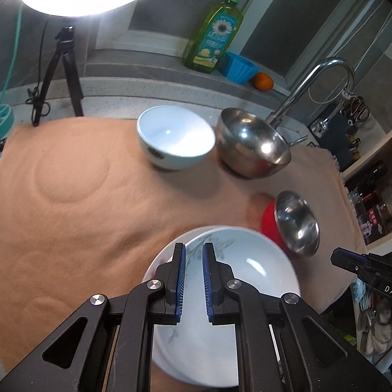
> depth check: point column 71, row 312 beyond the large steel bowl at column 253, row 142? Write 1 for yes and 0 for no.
0
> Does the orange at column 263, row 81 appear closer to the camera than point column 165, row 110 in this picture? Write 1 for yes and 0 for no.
0
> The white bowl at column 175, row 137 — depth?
27.6 cm
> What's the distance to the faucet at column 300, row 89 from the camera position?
31.3 cm
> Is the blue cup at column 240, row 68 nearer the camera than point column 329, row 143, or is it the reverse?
the blue cup at column 240, row 68
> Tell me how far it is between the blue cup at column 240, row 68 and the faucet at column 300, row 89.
18.6 cm
